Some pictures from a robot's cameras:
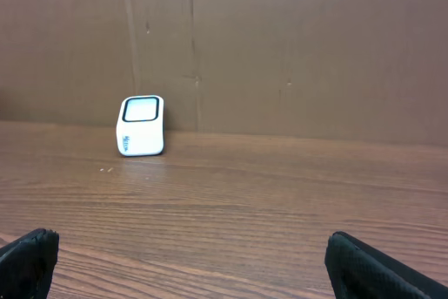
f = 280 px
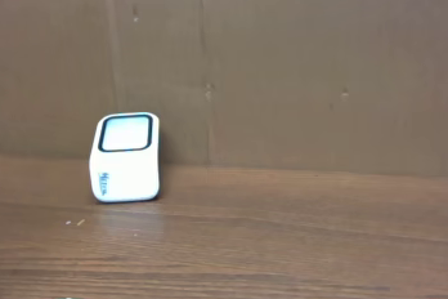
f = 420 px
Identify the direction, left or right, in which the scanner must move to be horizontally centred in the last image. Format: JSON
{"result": "right"}
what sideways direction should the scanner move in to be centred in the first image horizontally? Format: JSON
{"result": "right"}
